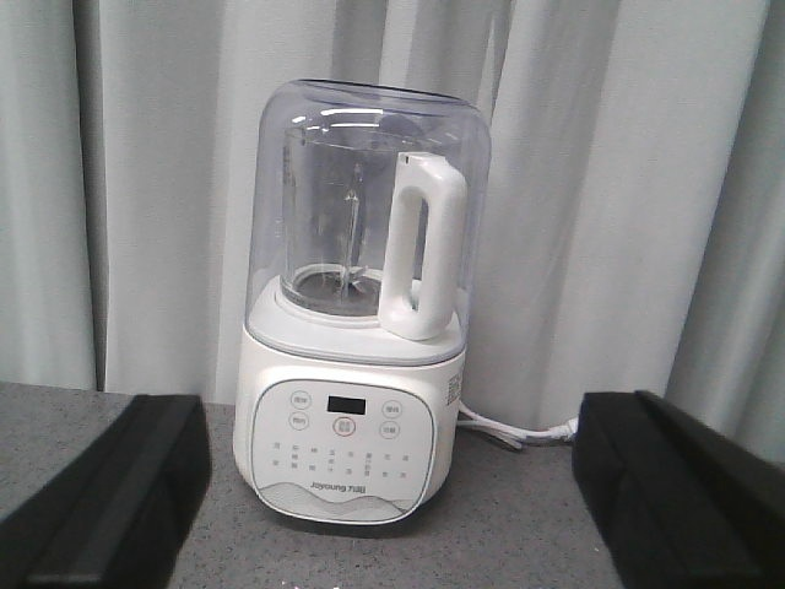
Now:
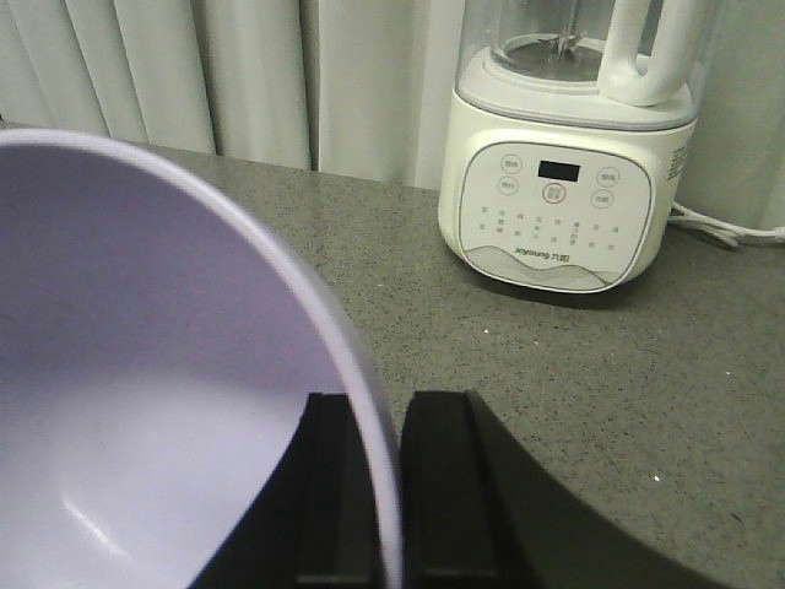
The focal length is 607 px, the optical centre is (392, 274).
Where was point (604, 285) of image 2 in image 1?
[401, 513]
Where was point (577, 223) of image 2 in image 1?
[369, 454]
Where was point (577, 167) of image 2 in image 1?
[363, 401]
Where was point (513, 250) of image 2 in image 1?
[309, 485]
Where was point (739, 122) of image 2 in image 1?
[506, 335]
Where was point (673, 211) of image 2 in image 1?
[463, 417]
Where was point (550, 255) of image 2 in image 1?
[346, 488]
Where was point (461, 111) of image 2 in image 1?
[250, 347]
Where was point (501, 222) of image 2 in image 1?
[295, 457]
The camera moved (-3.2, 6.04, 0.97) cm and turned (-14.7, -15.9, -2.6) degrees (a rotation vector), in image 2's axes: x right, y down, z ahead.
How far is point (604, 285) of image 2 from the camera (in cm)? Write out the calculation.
Same point in image 1: (401, 513)
Lens distortion: small
With the camera's turn undone = (401, 513) rotated by (14.7, 15.9, 2.6) degrees = (562, 355)
Disparity in y = 355 − 285 = 70 px
Pixels from centre = 355 − 274 = 81 px
Depth = (focal length × move down − pixels from centre × move ahead) ÷ disparity = (607 × 6.04 − 81 × 0.97) ÷ 70 = (3666.28 − 78.57) ÷ 70 = 3587.71 ÷ 70 = 51.3 cm
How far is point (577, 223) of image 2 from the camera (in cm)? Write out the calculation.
Same point in image 1: (369, 454)
Lens distortion: small
With the camera's turn undone = (369, 454) rotated by (14.7, 15.9, 2.6) degrees = (534, 298)
Disparity in y = 298 − 223 = 75 px
Pixels from centre = 298 − 274 = 24 px
Depth = (focal length × move down − pixels from centre × move ahead) ÷ disparity = (607 × 6.04 − 24 × 0.97) ÷ 75 = (3666.28 − 23.28) ÷ 75 = 3643 ÷ 75 = 48.6 cm
